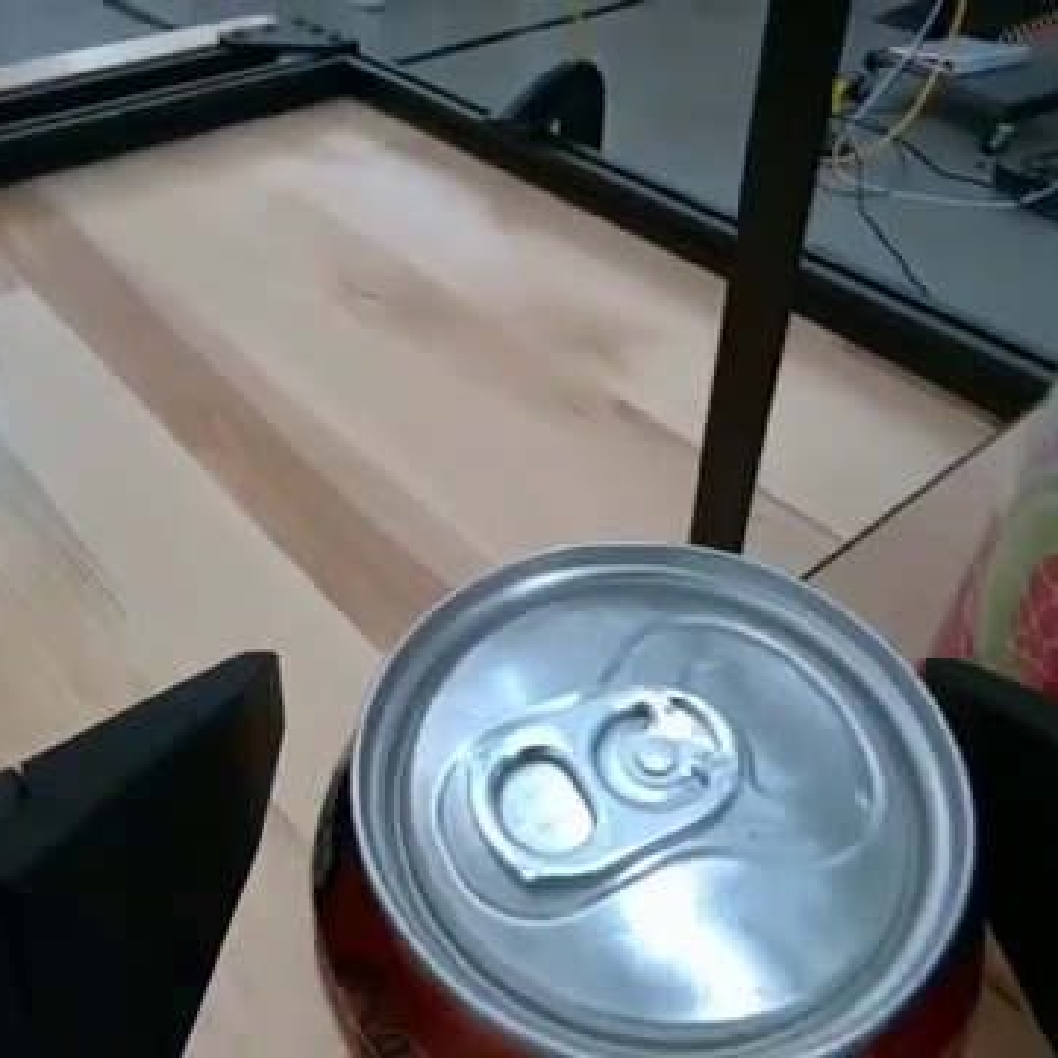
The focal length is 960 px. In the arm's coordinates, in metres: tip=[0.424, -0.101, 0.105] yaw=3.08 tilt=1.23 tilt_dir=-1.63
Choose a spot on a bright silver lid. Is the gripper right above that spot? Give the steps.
Bright silver lid: pixel (656, 794)
Going straight down, the gripper lands at: (606, 694)
Offset right in the image ≈ 0.002 m
Offset up in the image ≈ -0.022 m
Image right, in the arm's axes = (cos(yaw), sin(yaw)) = (cos(3.08), sin(3.08)) = (-0.998, 0.062)
Image up, in the arm's axes = (-sin(yaw), cos(yaw)) = (-0.062, -0.998)
Move = offset right · image right + offset up · image up = 0.002 · (-0.998, 0.062) + (-0.022) · (-0.062, -0.998) = (-0.001, 0.022) m
New position = tip + move = (0.424, -0.101) + (-0.001, 0.022) = (0.423, -0.079) m
Distance to move = √((-0.001)² + 0.022²) = 0.022 m
Lined up (within 0.02 m)? 0.022 ≥ 0.02, so no
